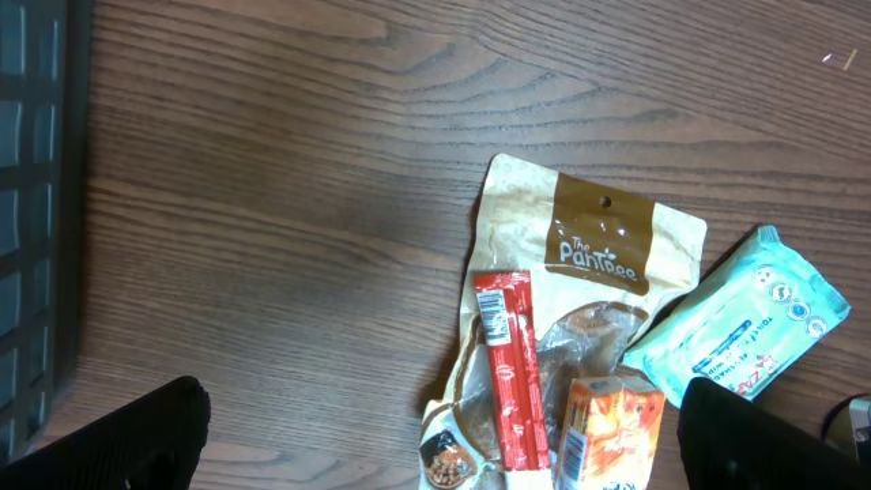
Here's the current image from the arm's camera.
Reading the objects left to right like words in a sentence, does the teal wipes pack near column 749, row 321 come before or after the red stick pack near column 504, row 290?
After.
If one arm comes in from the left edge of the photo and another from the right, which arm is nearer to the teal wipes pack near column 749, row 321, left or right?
Right.
